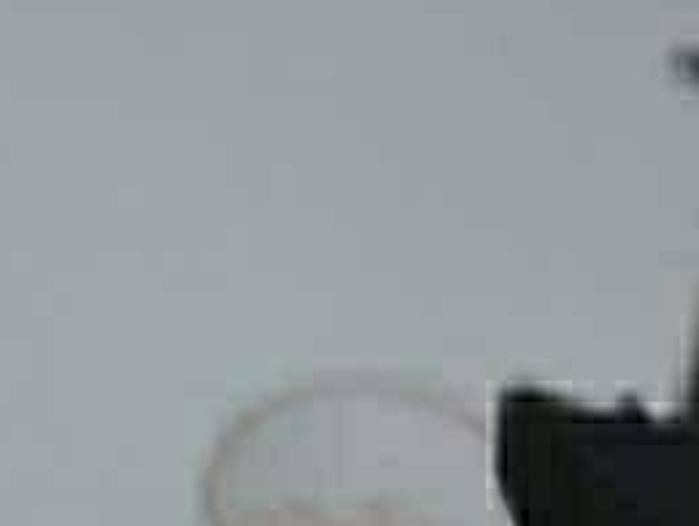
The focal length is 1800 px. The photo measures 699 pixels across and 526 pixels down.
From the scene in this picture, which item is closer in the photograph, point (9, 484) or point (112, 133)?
point (9, 484)

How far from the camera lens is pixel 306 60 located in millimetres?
897

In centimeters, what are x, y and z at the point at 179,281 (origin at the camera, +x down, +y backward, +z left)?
(0.8, -73.8, 7.0)

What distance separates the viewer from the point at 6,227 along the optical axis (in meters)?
0.764

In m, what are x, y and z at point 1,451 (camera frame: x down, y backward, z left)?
(0.069, -0.646, 0.127)

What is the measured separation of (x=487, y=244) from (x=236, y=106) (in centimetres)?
15.5

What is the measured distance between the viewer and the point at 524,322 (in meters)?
0.729

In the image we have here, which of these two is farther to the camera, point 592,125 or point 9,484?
point 592,125

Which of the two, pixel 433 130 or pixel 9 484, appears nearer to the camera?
pixel 9 484

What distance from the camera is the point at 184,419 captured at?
0.667 m

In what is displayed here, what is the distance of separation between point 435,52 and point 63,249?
0.815 feet

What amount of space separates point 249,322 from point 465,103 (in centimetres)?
20.5

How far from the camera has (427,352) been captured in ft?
2.328

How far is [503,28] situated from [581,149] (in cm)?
12.1

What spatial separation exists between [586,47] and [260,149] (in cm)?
19.5

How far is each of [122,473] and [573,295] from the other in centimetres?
21.3

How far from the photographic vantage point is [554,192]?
0.809 meters

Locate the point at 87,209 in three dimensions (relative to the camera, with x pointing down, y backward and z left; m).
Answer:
(-0.024, -0.779, 0.114)

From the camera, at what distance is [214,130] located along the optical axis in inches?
32.96

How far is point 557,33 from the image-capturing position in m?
0.934

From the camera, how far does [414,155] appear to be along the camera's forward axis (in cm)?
82.9
